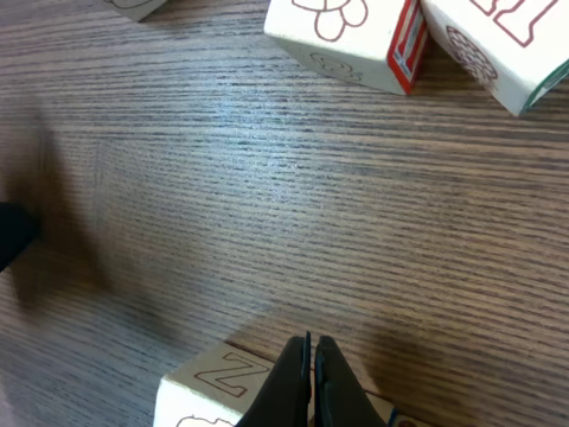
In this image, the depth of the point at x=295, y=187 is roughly 120 mm.
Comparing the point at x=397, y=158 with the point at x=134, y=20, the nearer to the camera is the point at x=397, y=158.
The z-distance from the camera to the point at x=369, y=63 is 81 mm.
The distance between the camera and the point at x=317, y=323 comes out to 119 mm.
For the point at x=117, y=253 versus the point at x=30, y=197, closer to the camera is the point at x=117, y=253.
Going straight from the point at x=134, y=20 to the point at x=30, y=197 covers 95 mm.
